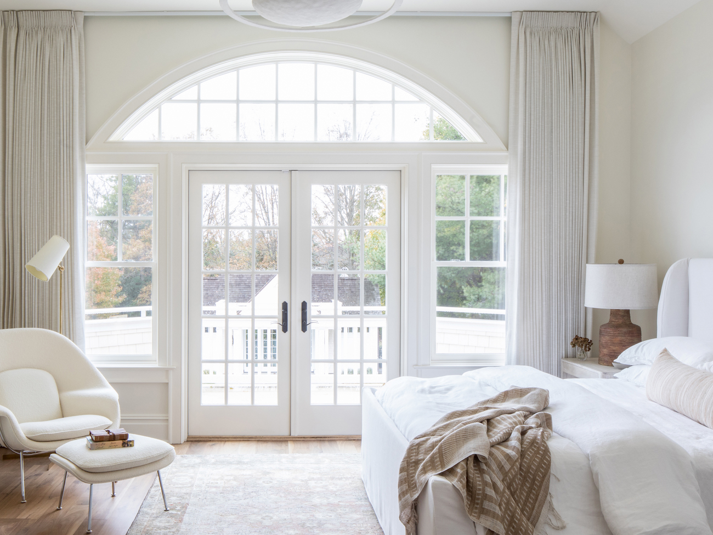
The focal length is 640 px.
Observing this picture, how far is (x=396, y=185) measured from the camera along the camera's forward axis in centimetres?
465

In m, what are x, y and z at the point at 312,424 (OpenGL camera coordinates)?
(-0.32, -1.14, -4.59)

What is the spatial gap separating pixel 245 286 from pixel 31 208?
60.7 inches

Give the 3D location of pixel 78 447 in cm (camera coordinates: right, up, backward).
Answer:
(-134, -87, -296)

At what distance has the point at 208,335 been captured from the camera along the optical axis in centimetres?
452

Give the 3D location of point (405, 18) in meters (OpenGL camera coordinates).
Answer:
(0.33, 1.74, -4.56)

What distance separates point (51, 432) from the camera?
10.4 feet

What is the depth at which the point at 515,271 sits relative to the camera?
452cm

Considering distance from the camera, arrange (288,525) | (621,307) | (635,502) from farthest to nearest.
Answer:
(621,307) > (288,525) > (635,502)

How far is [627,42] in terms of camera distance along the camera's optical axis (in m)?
4.67

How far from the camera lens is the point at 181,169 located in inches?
173

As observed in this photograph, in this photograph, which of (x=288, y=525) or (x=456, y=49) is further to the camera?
(x=456, y=49)

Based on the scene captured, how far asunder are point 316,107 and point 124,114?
1.35m

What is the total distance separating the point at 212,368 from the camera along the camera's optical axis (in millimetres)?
4520

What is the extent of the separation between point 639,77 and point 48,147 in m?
4.05

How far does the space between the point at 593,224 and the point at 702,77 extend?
110 centimetres

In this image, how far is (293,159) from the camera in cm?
448

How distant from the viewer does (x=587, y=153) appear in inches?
180

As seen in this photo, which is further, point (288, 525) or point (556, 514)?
point (288, 525)

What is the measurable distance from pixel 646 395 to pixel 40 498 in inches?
122

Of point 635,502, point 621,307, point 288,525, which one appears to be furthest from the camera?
point 621,307

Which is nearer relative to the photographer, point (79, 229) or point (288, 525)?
point (288, 525)

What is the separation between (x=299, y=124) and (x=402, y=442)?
2712 mm
